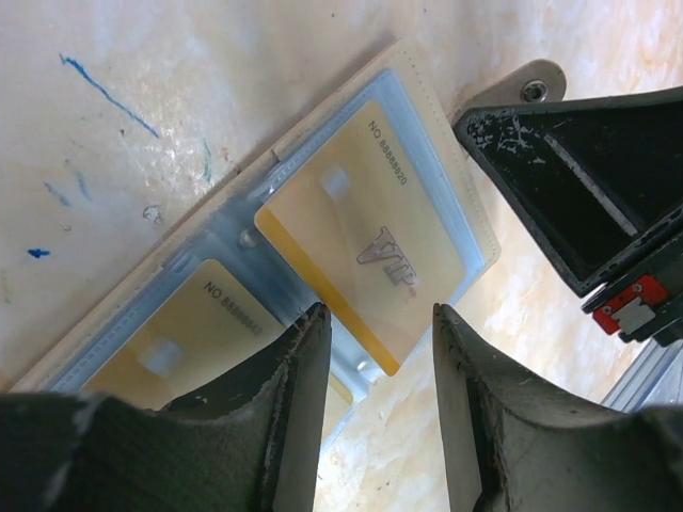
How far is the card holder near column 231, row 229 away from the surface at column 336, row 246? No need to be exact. 0.03 m
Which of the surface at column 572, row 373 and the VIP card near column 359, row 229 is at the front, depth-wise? the VIP card near column 359, row 229
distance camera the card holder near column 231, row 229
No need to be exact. 0.14 m
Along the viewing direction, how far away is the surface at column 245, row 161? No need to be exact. 0.13 m
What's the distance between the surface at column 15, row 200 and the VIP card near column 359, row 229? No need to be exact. 0.09 m
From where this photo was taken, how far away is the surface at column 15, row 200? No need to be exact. 0.11 m
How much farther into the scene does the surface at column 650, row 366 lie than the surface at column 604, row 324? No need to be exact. 0.31 m
